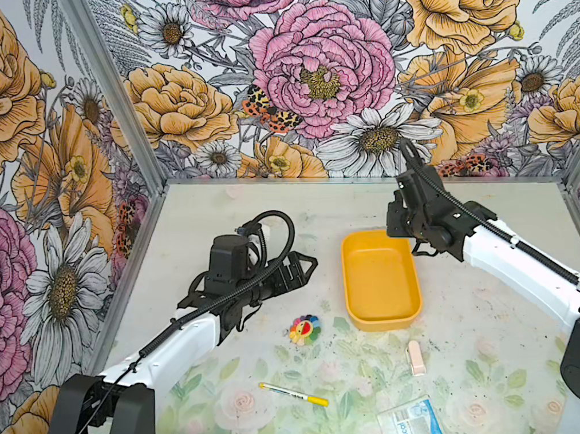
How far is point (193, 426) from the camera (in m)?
0.822
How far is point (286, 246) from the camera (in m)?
0.682
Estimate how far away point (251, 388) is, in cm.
87.0
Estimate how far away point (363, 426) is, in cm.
82.5
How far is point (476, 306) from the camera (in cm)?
99.1
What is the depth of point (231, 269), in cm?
68.1
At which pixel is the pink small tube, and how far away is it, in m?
(415, 357), 0.881 m
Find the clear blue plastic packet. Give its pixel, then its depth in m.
(411, 429), 0.812 m
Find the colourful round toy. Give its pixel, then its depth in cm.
(304, 330), 92.9 cm
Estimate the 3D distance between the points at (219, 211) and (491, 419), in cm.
81.5
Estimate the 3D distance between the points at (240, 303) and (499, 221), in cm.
41.0
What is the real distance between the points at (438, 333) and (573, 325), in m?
0.471
